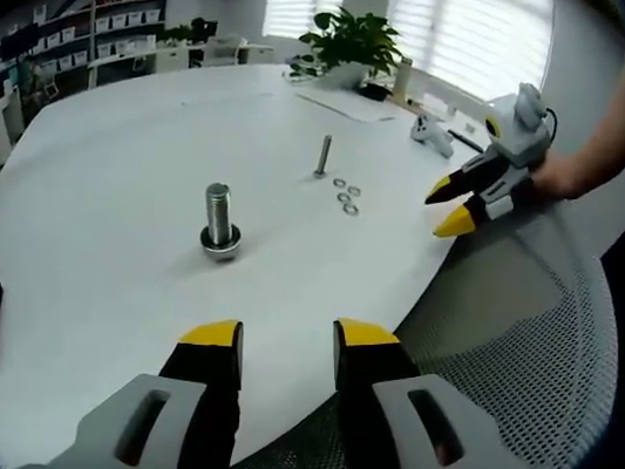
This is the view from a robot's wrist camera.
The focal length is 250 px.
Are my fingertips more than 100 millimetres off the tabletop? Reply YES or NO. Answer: NO
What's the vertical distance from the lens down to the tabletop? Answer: 179 millimetres
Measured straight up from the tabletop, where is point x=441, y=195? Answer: 42 millimetres
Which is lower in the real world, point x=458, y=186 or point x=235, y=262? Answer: Point x=235, y=262
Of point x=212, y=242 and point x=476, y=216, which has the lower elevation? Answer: Point x=212, y=242
